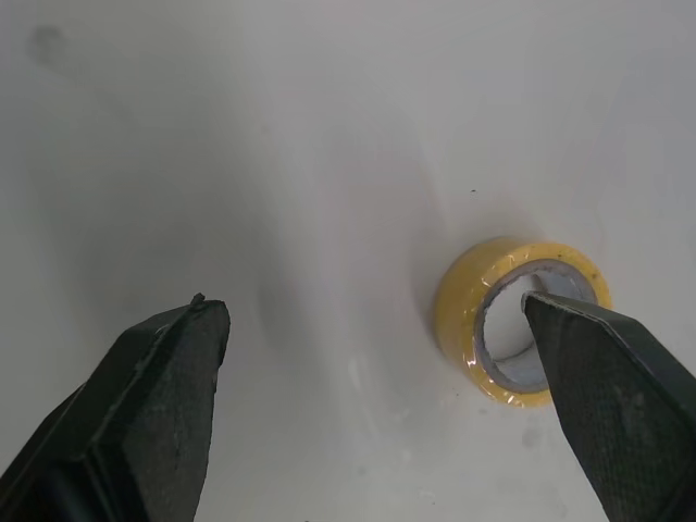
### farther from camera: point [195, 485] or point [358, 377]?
Point [358, 377]

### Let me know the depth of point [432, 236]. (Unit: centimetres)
12 cm

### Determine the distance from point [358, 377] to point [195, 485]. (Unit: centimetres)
6 cm

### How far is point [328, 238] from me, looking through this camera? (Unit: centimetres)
11 cm

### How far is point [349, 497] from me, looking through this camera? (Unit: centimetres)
12 cm

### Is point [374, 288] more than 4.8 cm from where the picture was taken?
Yep

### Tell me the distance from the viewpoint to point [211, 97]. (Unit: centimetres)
10 cm

